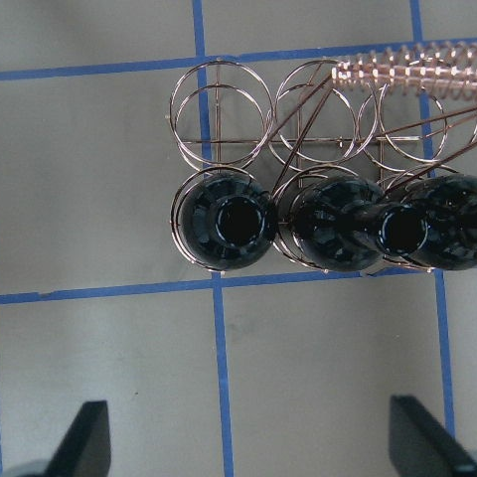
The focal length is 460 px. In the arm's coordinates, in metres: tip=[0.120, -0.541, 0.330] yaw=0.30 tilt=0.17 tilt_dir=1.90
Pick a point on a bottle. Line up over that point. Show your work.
Bottle: at (341, 226)
Going straight down, the gripper lands at: (226, 317)
Gap right in the image ≈ 0.075 m
Gap up in the image ≈ 0.077 m
Image right, in the arm's axes = (cos(yaw), sin(yaw)) = (cos(0.30), sin(0.30)) = (0.955, 0.296)
Image up, in the arm's axes = (-sin(yaw), cos(yaw)) = (-0.296, 0.955)
Move = gap right * image right + gap up * image up = 0.075 * (0.955, 0.296) + 0.077 * (-0.296, 0.955) = (0.049, 0.096) m
Target = tip + move = (0.120, -0.541) + (0.049, 0.096) = (0.169, -0.445) m
Distance to move = sqrt(0.049^2 + 0.096^2) = 0.108 m
Lined up to begin with (within 0.02 m)? 0.108 >= 0.02, so no
